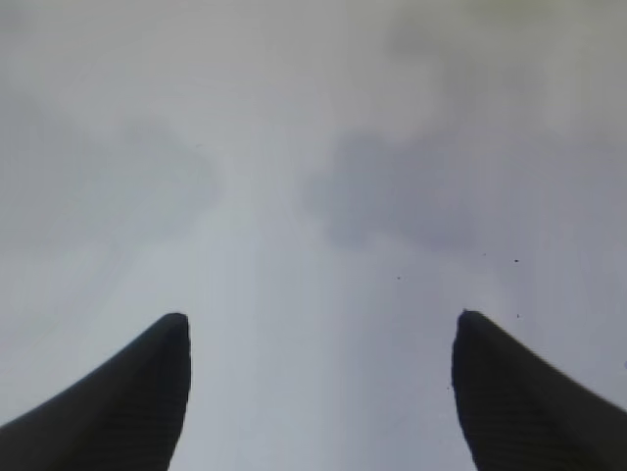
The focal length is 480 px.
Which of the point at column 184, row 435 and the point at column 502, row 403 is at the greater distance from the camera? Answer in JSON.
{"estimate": "point at column 184, row 435"}

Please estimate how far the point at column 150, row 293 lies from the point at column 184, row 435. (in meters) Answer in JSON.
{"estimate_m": 0.078}

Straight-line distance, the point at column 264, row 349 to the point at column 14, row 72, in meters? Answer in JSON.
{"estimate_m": 0.207}

